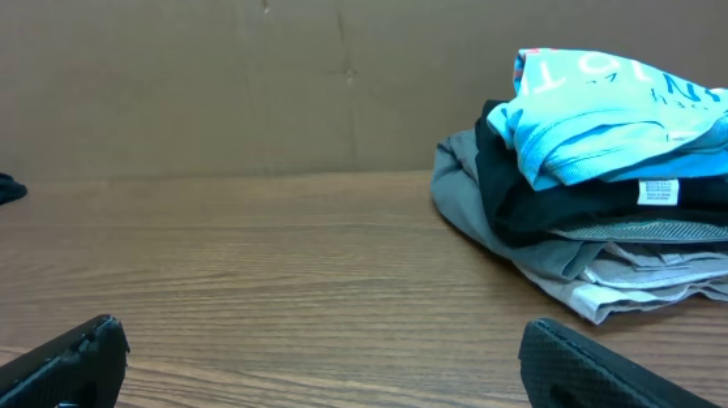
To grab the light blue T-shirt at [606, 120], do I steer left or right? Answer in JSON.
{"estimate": "right"}
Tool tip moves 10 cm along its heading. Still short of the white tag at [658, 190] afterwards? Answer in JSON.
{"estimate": true}
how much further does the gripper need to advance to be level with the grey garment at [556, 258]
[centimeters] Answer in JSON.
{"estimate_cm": 20.4}
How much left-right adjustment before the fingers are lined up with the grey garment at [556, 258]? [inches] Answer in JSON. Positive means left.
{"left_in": -7.1}
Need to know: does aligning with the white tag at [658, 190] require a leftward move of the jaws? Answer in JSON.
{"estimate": false}
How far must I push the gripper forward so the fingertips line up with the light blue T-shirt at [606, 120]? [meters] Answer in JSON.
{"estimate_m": 0.242}
